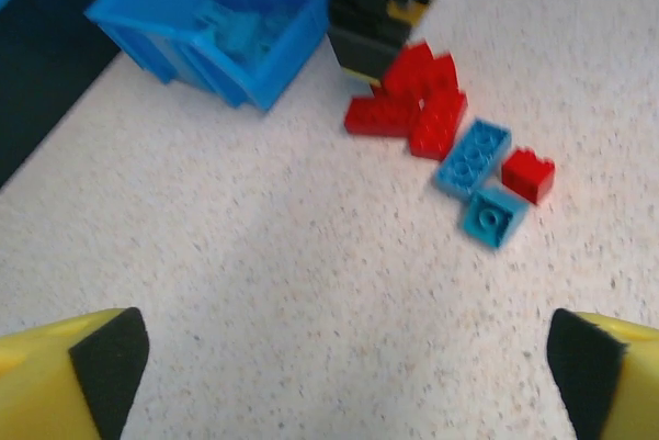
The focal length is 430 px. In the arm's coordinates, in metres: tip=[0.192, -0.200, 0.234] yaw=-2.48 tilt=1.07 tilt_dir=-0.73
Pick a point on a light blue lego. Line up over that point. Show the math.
Light blue lego: pixel (496, 215)
Going straight down, the gripper lands at: (456, 411)
Error right in the image ≈ 0.045 m
Error up in the image ≈ 0.120 m
Image right, in the arm's axes = (cos(yaw), sin(yaw)) = (cos(-2.48), sin(-2.48)) = (-0.789, -0.614)
Image up, in the arm's axes = (-sin(yaw), cos(yaw)) = (0.614, -0.789)
Move = error right × image right + error up × image up = 0.045 × (-0.789, -0.614) + 0.120 × (0.614, -0.789) = (0.038, -0.122) m
New position = tip + move = (0.192, -0.200) + (0.038, -0.122) = (0.230, -0.322) m
Length of the move = √(0.038² + (-0.122)²) = 0.128 m
Lined up before moving (within 0.02 m)? 0.128 ≥ 0.02, so no
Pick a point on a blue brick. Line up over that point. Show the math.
Blue brick: pixel (480, 149)
Going straight down, the gripper lands at: (456, 411)
Error right in the image ≈ 0.044 m
Error up in the image ≈ 0.180 m
Image right, in the arm's axes = (cos(yaw), sin(yaw)) = (cos(-2.48), sin(-2.48)) = (-0.789, -0.614)
Image up, in the arm's axes = (-sin(yaw), cos(yaw)) = (0.614, -0.789)
Move = error right × image right + error up × image up = 0.044 × (-0.789, -0.614) + 0.180 × (0.614, -0.789) = (0.076, -0.169) m
New position = tip + move = (0.192, -0.200) + (0.076, -0.169) = (0.268, -0.369) m
Length of the move = √(0.076² + (-0.169)²) = 0.185 m
Lined up before moving (within 0.02 m)? 0.185 ≥ 0.02, so no
